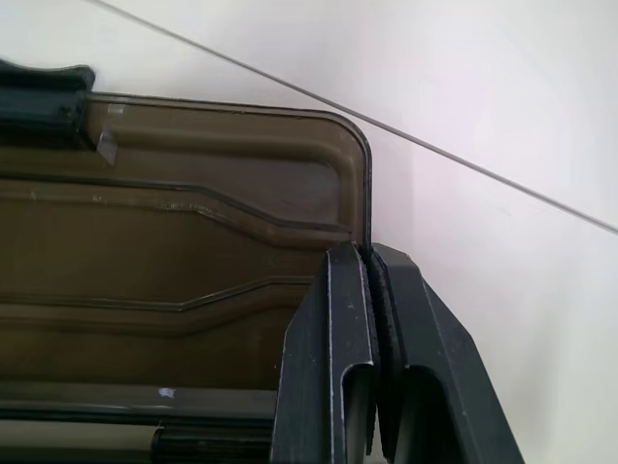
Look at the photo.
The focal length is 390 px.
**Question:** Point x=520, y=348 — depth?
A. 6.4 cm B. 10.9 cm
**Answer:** B

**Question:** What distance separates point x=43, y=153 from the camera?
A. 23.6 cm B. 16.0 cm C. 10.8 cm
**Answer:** C

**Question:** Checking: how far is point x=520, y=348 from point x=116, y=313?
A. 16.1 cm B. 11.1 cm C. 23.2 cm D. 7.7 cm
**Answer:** B

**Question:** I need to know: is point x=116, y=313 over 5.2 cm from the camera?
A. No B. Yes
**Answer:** B

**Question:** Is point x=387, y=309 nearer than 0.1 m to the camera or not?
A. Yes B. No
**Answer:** A

